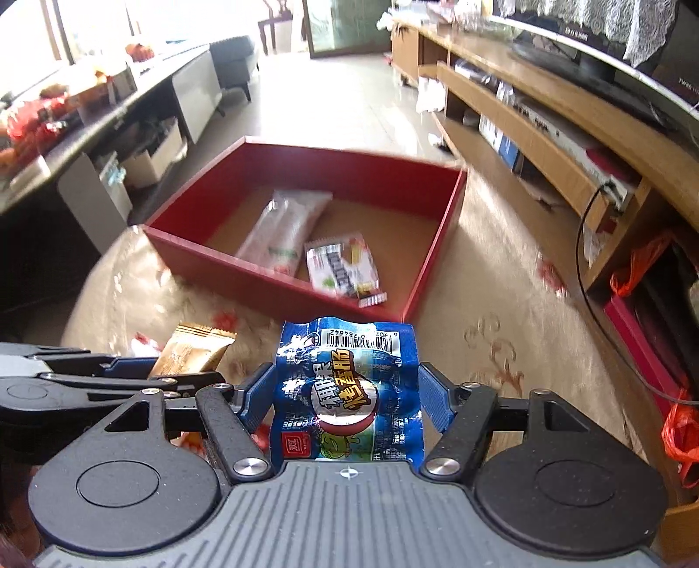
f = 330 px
Q: The long low wooden TV cabinet at column 526, row 129 closer than 20 cm to the lens? (yes/no)
A: no
Q: Distance between the glossy pale tiled floor at column 332, row 105 and the long low wooden TV cabinet at column 526, row 129 please
(in centimeters) Just the number.
A: 109.5
Q: Pixel column 391, row 121 vs pixel column 383, row 48: is the first one farther from the camera? (yes/no)
A: no
Q: Of the two, the dark upholstered sofa at column 234, row 59 and pixel column 544, row 323, which is closest to the camera?
A: pixel column 544, row 323
Q: Is the glossy pale tiled floor at column 332, row 105 less than 170 cm away from where the picture was taken? (yes/no)
A: yes
Q: Pixel column 408, row 119 or pixel column 556, row 109: which one is farther away from the camera?
A: pixel column 408, row 119
Q: Find which of pixel column 123, row 386 and pixel column 465, row 96 lies farther from the camera.
A: pixel column 465, row 96
